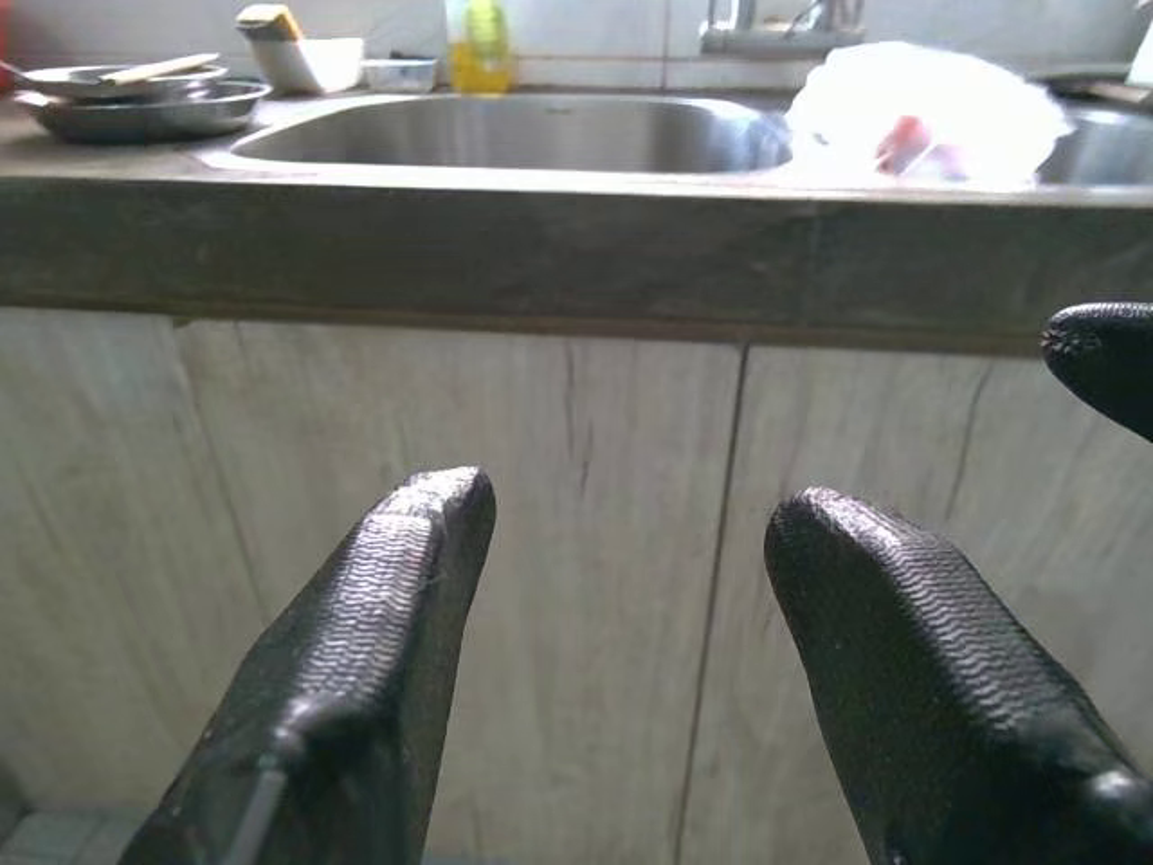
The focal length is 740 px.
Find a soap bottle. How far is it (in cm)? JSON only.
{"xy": [478, 27], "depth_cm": 83.3}
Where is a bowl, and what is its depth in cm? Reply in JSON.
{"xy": [390, 76], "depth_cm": 86.1}
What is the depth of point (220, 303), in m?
0.486
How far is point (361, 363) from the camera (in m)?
0.510
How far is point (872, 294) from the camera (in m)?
0.415
